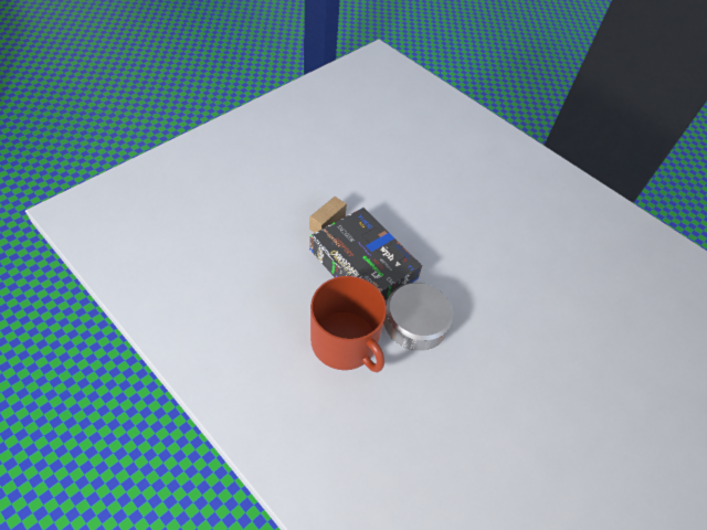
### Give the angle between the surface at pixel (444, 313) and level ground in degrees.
2°

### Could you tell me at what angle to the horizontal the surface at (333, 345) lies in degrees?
90°

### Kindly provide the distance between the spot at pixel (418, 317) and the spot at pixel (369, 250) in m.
0.12 m

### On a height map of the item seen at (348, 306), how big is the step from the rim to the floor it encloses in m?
0.08 m

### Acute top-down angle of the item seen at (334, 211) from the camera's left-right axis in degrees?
51°

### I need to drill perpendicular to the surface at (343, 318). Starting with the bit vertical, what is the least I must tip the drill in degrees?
1°

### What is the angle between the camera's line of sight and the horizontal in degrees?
53°

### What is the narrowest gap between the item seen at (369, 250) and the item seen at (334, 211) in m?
0.01 m

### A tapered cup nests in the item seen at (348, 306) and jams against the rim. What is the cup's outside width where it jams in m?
0.08 m

